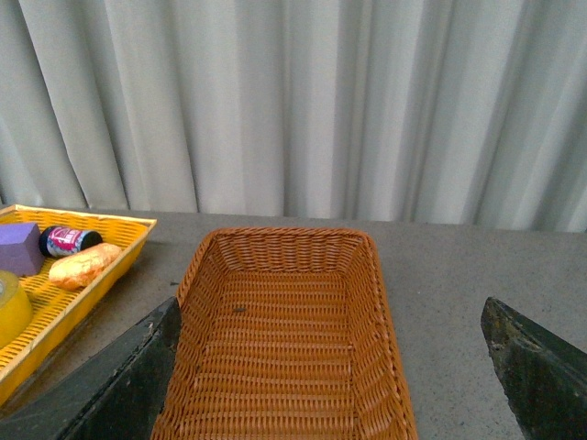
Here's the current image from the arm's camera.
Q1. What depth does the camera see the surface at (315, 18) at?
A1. 54.7 cm.

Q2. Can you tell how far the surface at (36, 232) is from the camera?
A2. 56.0 cm.

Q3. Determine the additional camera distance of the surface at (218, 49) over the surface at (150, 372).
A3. 48.4 cm.

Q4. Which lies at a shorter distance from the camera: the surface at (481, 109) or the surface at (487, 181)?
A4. The surface at (481, 109).

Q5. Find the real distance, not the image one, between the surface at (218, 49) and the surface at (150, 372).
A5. 58.0 cm.

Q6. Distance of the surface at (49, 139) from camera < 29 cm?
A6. Nope.

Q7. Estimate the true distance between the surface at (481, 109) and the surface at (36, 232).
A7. 73.0 cm.

